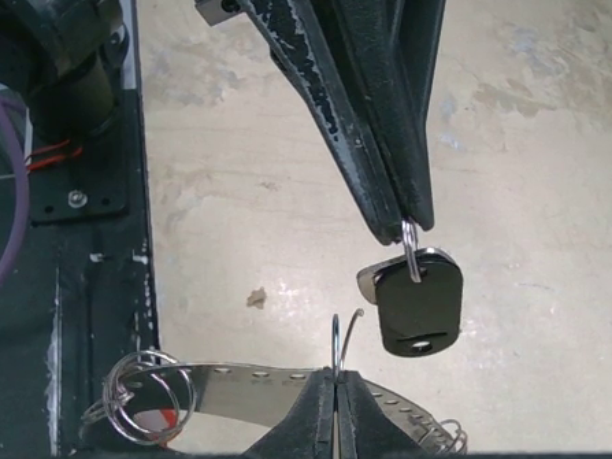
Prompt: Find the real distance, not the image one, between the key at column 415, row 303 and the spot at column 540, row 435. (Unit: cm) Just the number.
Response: 28.1

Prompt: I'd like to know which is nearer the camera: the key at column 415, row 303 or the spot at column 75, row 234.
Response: key at column 415, row 303

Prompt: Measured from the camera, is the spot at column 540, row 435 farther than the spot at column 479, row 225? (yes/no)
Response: No

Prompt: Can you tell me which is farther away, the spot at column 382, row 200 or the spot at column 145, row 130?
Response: spot at column 145, row 130

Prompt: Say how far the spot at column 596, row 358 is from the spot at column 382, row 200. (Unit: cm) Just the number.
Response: 33.8

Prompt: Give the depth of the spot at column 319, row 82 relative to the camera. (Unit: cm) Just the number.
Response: 12.3

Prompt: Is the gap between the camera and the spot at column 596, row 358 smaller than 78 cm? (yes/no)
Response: Yes

